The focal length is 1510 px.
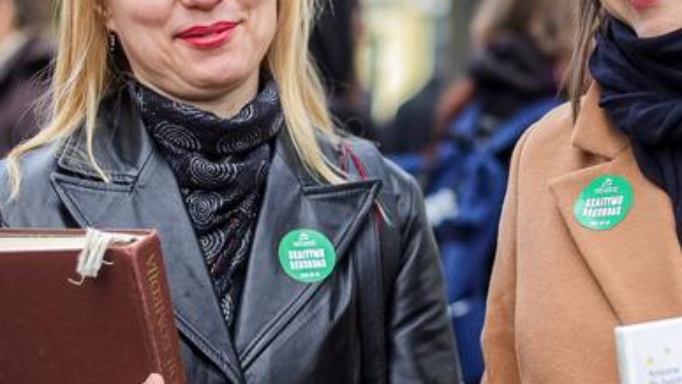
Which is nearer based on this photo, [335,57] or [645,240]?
[645,240]

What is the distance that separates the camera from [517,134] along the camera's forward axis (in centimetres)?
446

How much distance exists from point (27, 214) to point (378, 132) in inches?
227

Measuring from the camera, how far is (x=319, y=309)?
2.46m

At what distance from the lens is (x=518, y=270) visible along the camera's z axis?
2292 millimetres

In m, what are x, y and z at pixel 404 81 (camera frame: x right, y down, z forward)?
(1.52, -2.63, 36.00)

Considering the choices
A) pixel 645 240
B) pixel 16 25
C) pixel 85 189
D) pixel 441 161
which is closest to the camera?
pixel 645 240

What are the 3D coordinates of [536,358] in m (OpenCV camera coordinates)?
(0.28, 0.24, 2.16)

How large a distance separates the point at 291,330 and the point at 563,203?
50 cm

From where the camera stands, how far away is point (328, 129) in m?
2.75

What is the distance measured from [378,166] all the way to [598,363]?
28.8 inches

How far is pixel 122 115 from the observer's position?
8.59ft

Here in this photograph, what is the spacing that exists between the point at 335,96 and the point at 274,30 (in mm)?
2500

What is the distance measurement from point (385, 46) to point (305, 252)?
33656 mm

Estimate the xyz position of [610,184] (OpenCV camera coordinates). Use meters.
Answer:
(0.39, -0.01, 2.18)

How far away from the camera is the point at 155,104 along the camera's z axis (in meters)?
2.54

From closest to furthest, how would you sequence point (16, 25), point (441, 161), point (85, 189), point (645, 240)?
point (645, 240) → point (85, 189) → point (441, 161) → point (16, 25)

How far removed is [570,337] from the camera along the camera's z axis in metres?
2.12

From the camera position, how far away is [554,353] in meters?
2.14

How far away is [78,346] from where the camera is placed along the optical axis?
2121 millimetres

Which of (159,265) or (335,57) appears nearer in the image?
(159,265)

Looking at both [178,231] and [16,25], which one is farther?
[16,25]

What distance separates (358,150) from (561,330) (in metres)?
0.69
